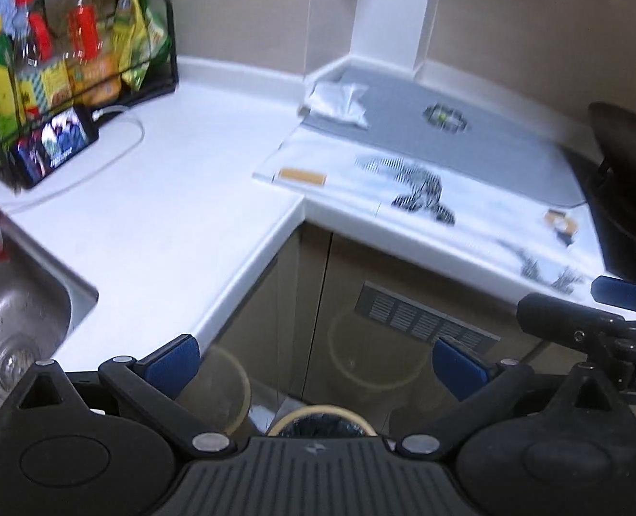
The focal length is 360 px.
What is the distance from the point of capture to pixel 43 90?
0.392 meters

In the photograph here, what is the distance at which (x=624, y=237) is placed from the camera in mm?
463

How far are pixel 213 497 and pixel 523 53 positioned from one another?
0.950 metres

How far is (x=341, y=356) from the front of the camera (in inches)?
28.77

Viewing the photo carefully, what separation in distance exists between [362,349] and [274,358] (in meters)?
0.172

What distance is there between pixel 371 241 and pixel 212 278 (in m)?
0.199

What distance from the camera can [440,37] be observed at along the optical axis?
720 millimetres

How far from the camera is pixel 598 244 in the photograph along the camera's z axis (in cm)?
44.0

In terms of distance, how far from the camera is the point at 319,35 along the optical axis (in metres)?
0.551

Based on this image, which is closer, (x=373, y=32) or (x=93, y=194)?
(x=93, y=194)

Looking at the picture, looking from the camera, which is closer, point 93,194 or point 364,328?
point 93,194

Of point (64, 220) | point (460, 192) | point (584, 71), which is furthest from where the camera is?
point (584, 71)

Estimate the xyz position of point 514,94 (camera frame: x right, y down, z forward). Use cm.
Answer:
(48.6, -40.4, 72.2)

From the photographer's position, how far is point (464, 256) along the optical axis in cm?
40.2

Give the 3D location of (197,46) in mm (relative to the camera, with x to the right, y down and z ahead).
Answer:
(-244, -425, 601)

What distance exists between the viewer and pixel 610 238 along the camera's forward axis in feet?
1.496

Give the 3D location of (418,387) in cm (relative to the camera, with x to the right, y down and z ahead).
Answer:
(20.7, 26.9, 68.2)

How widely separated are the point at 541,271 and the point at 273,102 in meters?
0.527

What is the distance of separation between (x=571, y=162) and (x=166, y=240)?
78.9 cm

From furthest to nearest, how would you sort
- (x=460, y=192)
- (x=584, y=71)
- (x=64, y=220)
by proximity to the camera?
(x=584, y=71)
(x=460, y=192)
(x=64, y=220)

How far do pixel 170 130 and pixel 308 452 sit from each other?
59.0 centimetres

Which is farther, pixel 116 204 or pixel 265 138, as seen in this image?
pixel 265 138

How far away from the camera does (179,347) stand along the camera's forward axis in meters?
0.120
